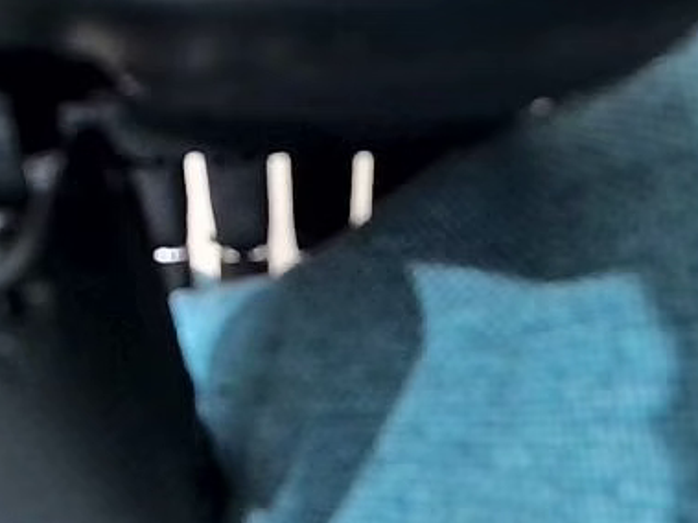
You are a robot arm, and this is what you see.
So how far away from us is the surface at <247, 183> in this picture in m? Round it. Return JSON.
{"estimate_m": 0.13}
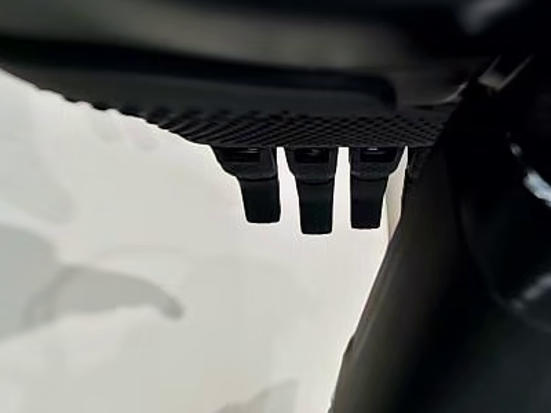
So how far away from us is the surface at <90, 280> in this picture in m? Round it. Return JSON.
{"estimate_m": 0.31}
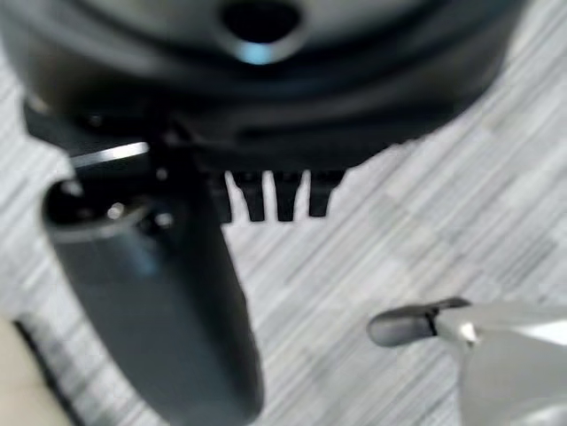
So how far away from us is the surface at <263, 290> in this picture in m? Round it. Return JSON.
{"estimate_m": 0.63}
